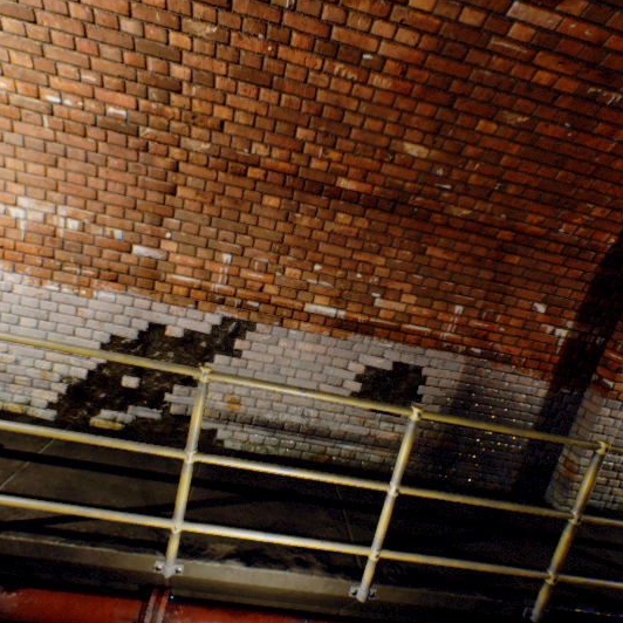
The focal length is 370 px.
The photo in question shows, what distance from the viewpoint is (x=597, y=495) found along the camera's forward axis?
4.20 metres

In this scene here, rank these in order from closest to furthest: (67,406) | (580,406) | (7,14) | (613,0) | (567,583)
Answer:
(613,0), (7,14), (567,583), (67,406), (580,406)

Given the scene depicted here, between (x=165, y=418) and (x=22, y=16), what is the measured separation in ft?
10.4

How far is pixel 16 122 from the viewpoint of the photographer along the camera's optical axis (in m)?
2.79

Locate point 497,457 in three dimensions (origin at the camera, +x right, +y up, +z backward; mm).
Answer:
(1941, -1538, -3978)

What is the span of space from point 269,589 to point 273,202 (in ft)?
9.33

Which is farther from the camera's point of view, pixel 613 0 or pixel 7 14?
pixel 7 14

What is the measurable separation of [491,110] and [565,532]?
289cm

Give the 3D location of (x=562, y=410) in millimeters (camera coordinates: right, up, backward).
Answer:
(2587, -1030, -3958)

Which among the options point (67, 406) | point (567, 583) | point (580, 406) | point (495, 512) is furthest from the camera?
point (580, 406)

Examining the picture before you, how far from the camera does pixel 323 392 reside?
2.14 m

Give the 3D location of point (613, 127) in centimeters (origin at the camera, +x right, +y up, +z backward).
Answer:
(210, 129, -275)

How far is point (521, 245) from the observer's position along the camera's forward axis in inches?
134

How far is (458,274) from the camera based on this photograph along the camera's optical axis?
11.5ft

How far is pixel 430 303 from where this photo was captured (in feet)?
11.7

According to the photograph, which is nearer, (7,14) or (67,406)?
(7,14)

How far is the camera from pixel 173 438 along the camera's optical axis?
3537mm

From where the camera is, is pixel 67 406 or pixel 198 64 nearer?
pixel 198 64

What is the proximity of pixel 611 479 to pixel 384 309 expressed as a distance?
3.26 meters

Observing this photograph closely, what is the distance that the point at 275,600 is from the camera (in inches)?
103

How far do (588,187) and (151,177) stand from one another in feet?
11.5

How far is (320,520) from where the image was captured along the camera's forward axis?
2899 mm

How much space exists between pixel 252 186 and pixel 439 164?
1.49 meters
